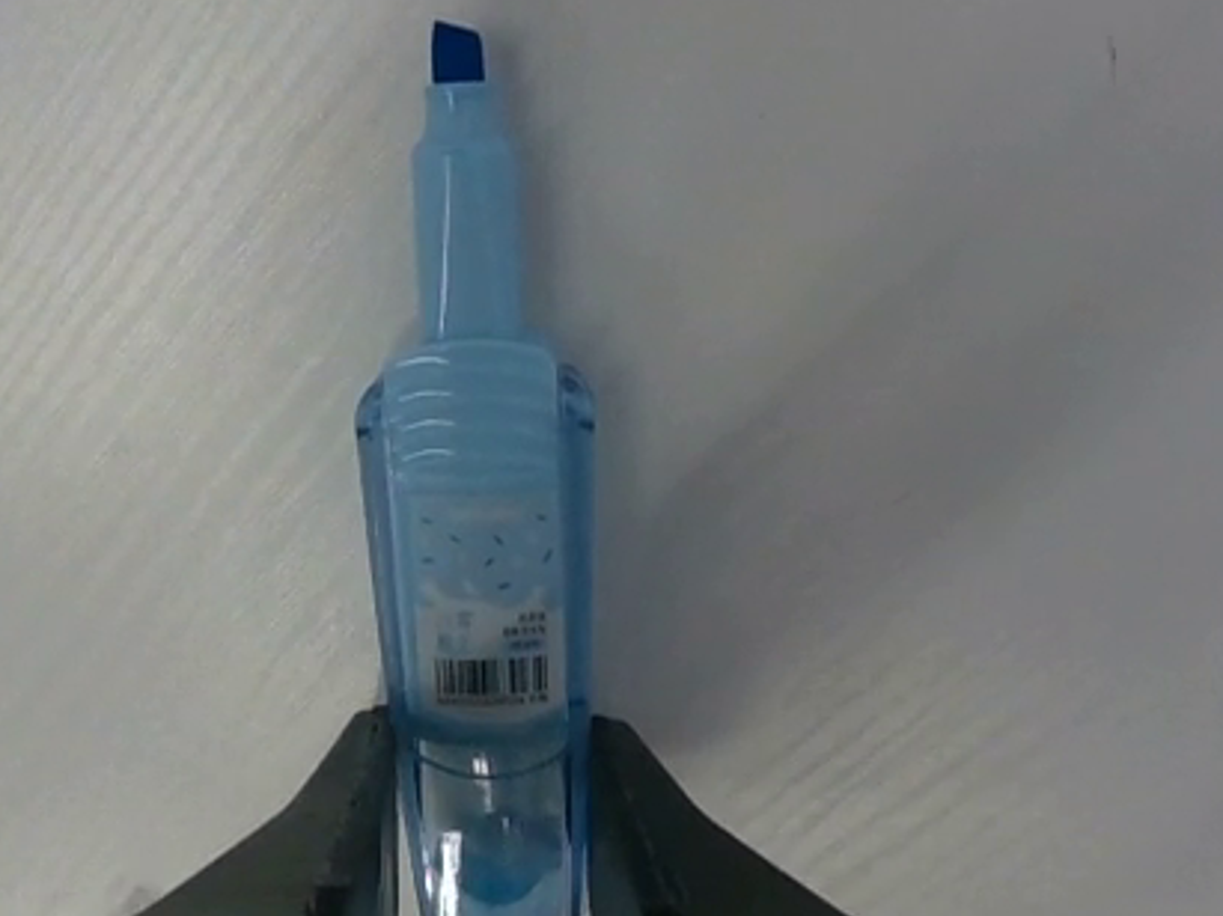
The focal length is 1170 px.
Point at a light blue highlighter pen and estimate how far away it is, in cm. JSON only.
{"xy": [474, 423], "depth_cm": 12.1}
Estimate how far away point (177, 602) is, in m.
0.149
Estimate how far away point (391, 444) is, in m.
0.124
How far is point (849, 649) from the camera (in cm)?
14.2
